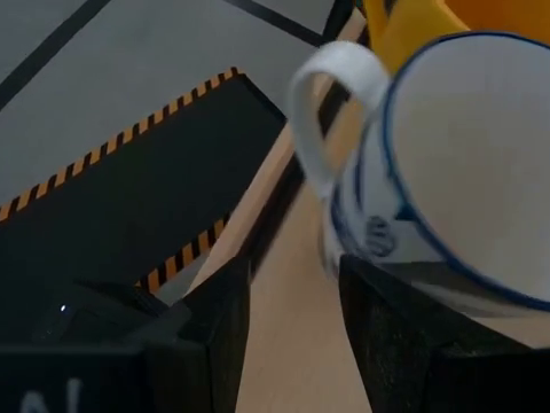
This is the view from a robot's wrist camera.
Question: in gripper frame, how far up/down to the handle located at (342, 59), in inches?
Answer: Up: 2.4 inches.

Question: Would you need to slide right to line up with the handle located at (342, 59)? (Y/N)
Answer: Y.

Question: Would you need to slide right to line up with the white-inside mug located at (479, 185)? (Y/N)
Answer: Y.

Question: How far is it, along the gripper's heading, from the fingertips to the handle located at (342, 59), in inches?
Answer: Approximately 1.3 inches.

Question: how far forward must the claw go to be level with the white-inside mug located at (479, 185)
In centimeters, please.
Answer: Approximately 0.5 centimeters.

